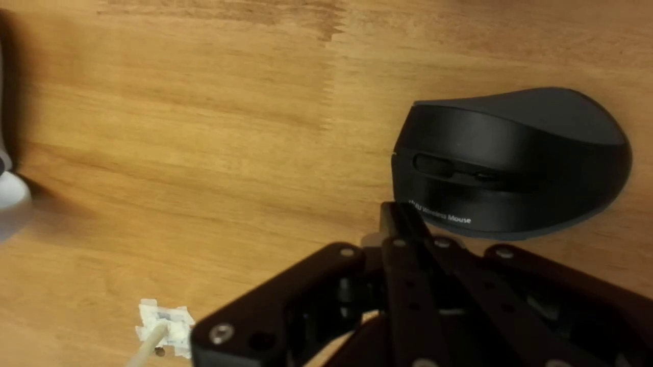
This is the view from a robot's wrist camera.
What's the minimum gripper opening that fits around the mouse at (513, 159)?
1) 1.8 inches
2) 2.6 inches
2) 2.6 inches
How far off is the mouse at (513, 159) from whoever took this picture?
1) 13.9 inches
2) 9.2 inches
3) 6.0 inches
3) 6.0 inches
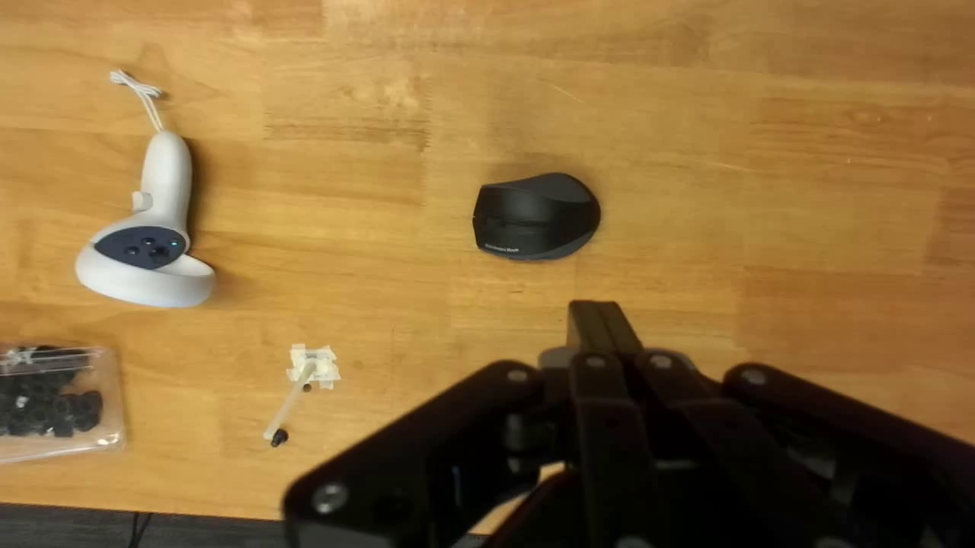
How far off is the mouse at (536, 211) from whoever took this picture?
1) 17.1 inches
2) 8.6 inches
1) 17.1 inches
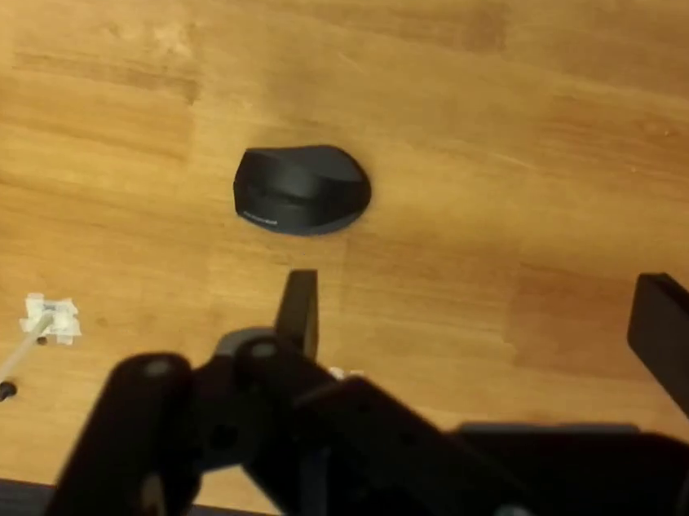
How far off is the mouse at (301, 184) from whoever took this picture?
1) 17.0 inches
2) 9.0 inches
1) 17.0 inches
